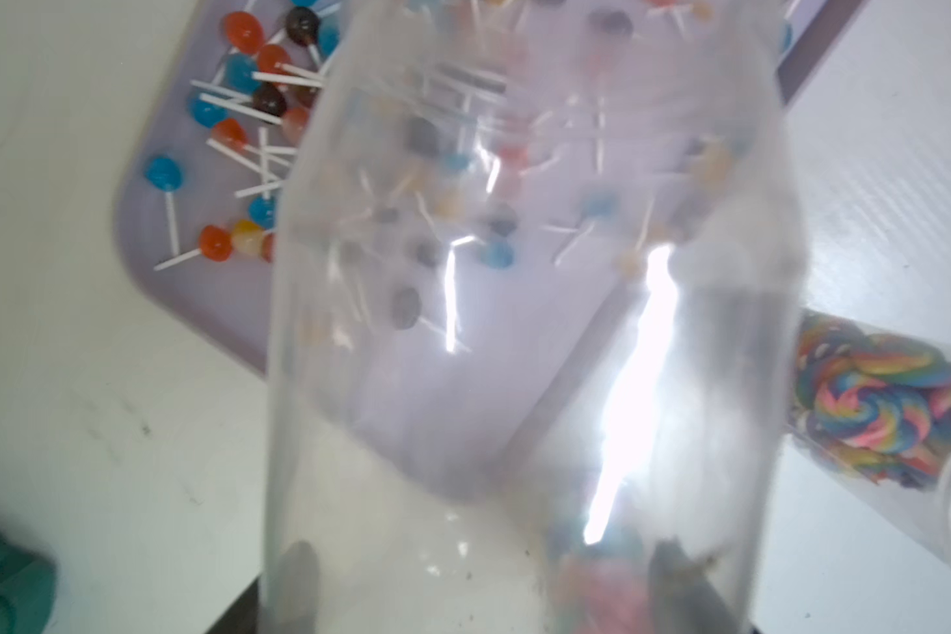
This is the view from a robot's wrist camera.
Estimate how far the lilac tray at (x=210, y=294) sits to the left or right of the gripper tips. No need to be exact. 14 cm to the left
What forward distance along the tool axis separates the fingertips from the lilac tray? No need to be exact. 14 cm
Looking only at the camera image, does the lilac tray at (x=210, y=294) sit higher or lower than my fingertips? higher
